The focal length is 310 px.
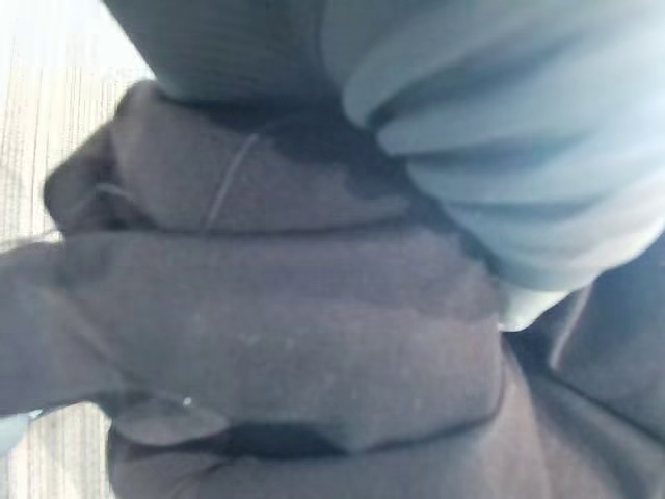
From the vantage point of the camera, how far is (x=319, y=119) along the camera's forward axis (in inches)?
3.19

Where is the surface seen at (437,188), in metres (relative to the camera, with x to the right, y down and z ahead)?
(0.023, -0.017, 0.074)

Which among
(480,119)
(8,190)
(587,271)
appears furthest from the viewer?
(8,190)

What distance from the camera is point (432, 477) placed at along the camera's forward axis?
0.081 metres

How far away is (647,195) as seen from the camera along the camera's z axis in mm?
63

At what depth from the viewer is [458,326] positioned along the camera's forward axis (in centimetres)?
8.5

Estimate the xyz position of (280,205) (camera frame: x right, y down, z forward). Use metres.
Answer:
(-0.016, -0.014, 0.083)

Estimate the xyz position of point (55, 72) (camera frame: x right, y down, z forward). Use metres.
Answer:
(-0.490, -0.321, 0.533)

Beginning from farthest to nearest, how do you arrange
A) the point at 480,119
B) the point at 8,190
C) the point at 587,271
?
1. the point at 8,190
2. the point at 587,271
3. the point at 480,119

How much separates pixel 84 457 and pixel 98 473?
30 millimetres

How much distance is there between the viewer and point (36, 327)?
8.5cm

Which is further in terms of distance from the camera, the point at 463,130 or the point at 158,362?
the point at 158,362

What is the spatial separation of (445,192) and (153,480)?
117mm

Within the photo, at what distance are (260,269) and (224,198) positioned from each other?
0.073 feet

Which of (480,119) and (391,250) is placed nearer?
(480,119)

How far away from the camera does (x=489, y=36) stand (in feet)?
0.155

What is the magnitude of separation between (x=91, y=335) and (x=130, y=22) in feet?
0.252

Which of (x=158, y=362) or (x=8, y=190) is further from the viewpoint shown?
(x=8, y=190)

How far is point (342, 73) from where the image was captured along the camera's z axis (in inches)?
2.59

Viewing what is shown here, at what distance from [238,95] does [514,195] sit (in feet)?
0.228

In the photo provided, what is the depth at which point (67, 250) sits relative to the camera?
8.7cm

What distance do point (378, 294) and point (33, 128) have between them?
0.684 m

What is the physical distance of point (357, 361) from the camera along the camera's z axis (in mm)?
81
